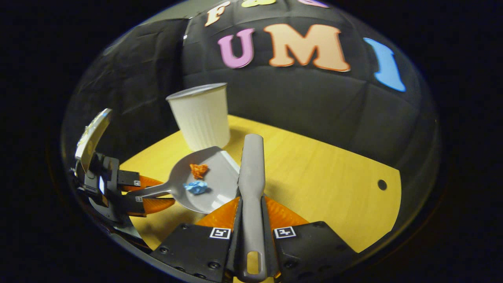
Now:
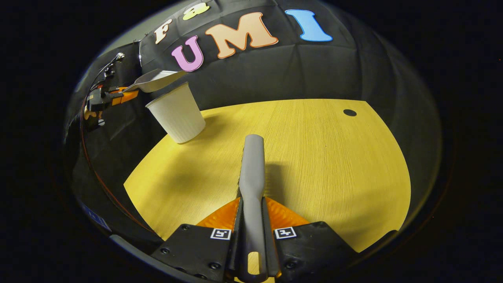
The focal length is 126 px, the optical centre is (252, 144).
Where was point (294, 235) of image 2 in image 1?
on the gripper
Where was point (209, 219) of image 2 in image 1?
on the gripper
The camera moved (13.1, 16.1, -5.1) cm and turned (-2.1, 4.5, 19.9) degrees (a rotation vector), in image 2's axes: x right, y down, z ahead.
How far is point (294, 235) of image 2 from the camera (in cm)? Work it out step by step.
Match in image 1: it moves with the camera, so can't triangulate
Depth by eye ~ 6.1 cm
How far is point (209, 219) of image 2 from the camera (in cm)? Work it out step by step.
Match in image 1: it moves with the camera, so can't triangulate
Depth by eye ~ 8.9 cm
